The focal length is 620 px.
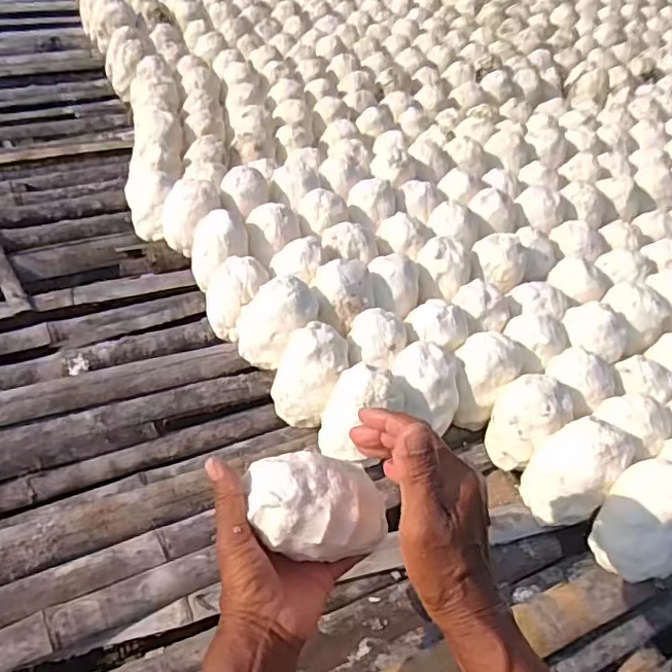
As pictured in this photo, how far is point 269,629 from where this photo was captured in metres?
0.394

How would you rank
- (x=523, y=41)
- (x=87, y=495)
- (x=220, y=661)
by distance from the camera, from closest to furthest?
(x=220, y=661) < (x=87, y=495) < (x=523, y=41)

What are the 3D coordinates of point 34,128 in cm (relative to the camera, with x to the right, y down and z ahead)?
(-53.8, -37.0, 110.1)

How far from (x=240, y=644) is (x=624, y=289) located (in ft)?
2.096

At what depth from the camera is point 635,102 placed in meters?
1.211

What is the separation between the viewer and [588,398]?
2.206ft

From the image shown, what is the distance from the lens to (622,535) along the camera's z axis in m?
0.560

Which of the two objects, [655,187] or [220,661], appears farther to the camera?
[655,187]

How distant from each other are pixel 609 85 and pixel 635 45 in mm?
231

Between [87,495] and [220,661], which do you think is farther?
[87,495]

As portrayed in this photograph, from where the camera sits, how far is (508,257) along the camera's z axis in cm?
81.1

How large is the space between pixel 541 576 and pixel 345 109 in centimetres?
81.8

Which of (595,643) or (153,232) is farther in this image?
(153,232)

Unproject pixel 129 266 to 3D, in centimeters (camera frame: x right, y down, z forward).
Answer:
(-28.2, -9.5, 83.5)

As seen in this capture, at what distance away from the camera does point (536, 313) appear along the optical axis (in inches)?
29.93

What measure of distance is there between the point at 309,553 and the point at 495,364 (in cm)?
33.6

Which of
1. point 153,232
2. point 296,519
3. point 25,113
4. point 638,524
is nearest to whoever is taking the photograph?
point 296,519

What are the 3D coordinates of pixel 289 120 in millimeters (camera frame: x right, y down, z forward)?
(-77, -350, 1027)

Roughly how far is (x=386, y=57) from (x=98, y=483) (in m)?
0.987

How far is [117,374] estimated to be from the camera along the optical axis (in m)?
0.706

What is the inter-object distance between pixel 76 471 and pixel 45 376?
14.0cm

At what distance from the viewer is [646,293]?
0.785 m

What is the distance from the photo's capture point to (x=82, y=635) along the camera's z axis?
520 millimetres
